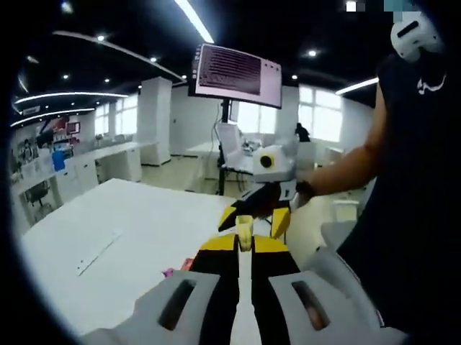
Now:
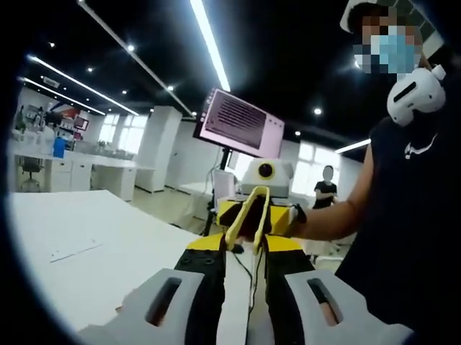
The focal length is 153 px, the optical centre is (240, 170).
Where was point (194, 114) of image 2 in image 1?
[184, 77]
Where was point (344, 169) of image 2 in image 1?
[347, 110]
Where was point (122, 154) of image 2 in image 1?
[122, 138]
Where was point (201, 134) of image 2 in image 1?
[196, 91]
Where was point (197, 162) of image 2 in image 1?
[198, 122]
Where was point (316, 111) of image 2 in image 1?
[311, 53]
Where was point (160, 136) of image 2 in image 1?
[155, 108]
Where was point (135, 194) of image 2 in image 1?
[144, 172]
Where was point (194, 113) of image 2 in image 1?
[184, 77]
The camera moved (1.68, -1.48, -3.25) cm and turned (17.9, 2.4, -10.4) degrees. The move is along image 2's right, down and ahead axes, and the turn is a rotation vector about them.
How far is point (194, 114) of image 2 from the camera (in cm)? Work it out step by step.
Match in image 1: (184, 77)
Lens distortion: too large to triangulate
Depth by eye ≈ 411.0 cm
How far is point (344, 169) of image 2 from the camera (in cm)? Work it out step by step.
Match in image 1: (347, 110)
Lens distortion: too large to triangulate
Depth by eye ≈ 431.7 cm
